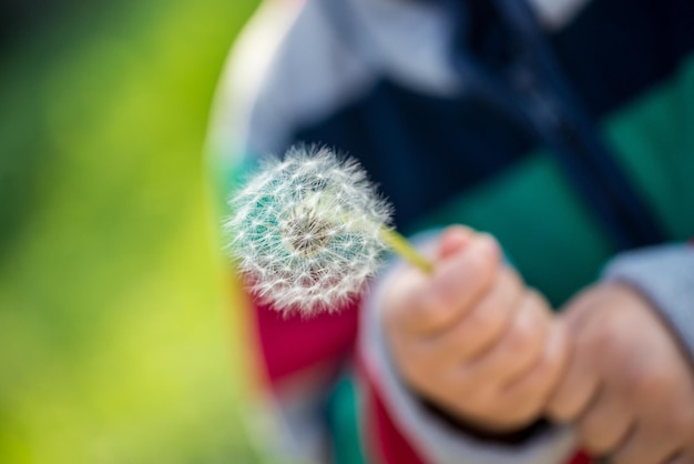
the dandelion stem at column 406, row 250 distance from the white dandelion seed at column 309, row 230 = 26 millimeters.
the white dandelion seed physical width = 44 millimeters.
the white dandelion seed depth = 349 millimeters.
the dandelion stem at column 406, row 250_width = 4 millimeters.
